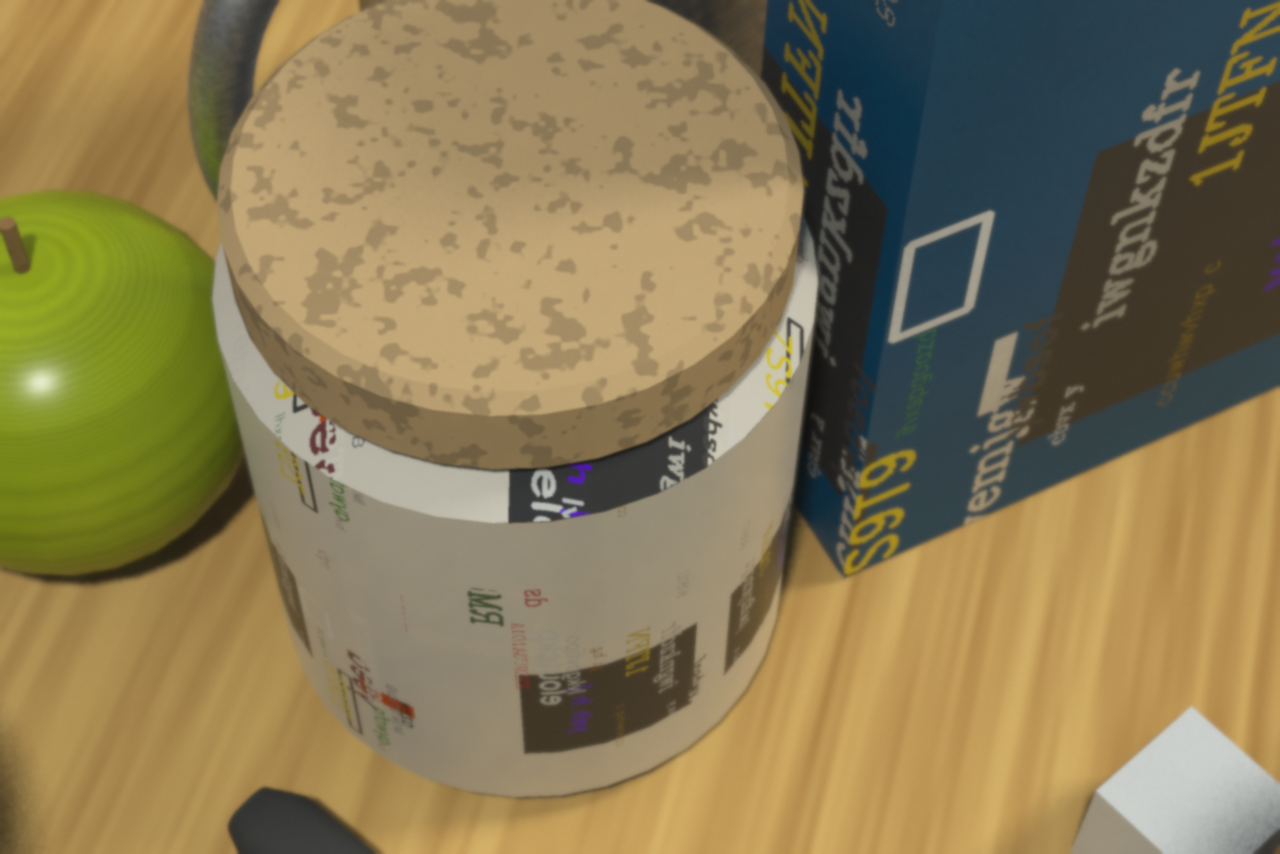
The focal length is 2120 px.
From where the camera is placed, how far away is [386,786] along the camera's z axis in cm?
33.1

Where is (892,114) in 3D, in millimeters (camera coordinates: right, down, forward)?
(32, -40, 272)

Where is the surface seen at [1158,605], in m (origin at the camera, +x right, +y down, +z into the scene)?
(0.086, 0.030, 0.352)

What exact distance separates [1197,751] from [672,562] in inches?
3.53

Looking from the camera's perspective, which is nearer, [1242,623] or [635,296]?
[635,296]

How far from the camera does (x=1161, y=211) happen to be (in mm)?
310

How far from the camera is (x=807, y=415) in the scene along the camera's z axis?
0.34 metres

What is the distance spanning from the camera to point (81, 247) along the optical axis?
32.1 cm

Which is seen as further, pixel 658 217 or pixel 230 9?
pixel 230 9

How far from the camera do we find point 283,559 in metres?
0.30

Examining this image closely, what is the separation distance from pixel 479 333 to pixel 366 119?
38mm

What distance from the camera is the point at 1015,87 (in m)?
0.27

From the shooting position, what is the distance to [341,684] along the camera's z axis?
0.32 m

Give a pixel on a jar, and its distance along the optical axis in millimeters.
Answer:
(519, 377), 250 millimeters

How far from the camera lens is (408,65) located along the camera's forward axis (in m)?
0.28

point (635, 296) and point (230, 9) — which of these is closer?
point (635, 296)

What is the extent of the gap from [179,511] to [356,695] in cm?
4.3

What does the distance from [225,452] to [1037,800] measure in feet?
0.45
